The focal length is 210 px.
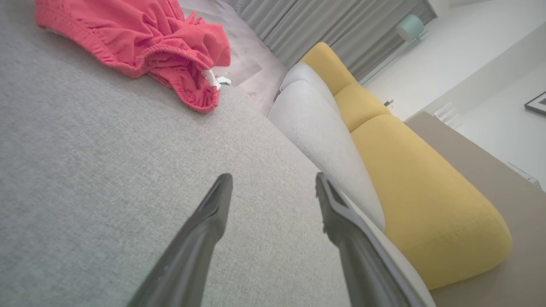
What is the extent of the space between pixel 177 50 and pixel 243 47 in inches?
91.34

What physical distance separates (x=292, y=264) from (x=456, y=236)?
772mm

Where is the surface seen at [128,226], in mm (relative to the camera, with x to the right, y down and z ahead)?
(-98, 43, 138)

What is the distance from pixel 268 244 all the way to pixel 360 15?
3911 millimetres

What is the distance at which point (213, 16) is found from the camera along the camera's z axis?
2096 millimetres

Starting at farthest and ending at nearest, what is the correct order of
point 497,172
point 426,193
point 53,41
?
1. point 497,172
2. point 426,193
3. point 53,41

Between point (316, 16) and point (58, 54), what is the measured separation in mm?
3773

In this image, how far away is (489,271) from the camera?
750mm

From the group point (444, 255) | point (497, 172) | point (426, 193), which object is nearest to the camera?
point (444, 255)

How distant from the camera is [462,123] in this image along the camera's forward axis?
1.669 meters

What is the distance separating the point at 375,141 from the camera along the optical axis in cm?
136.8

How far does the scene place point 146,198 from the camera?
6.13 inches

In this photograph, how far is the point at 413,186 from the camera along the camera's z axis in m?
0.901

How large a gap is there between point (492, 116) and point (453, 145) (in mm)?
630

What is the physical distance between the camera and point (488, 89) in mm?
1593

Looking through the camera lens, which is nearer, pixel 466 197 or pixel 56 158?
pixel 56 158

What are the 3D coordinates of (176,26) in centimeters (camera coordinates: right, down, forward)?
(-11.7, -16.5, 24.6)

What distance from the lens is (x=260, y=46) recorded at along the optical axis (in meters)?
2.921

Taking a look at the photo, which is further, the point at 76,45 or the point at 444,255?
the point at 444,255

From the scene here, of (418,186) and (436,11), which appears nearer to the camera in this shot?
(418,186)

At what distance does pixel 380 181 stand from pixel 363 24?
3.146 m

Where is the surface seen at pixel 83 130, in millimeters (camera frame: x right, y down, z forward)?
(-142, -24, 151)

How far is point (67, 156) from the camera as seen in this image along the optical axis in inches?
5.30
